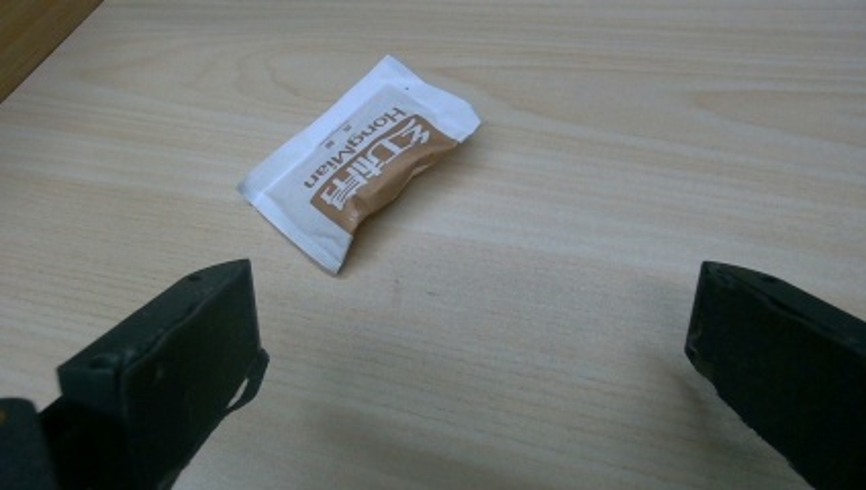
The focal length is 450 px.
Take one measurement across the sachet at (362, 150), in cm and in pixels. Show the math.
True size: about 6.6 cm
Opposite edges: (283, 233), (428, 84)
Size in the image = sqrt((428 - 283)^2 + (233 - 84)^2) = 208 px
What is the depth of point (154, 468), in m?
0.057
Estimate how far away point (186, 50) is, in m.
0.192
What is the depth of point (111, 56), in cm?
19.6
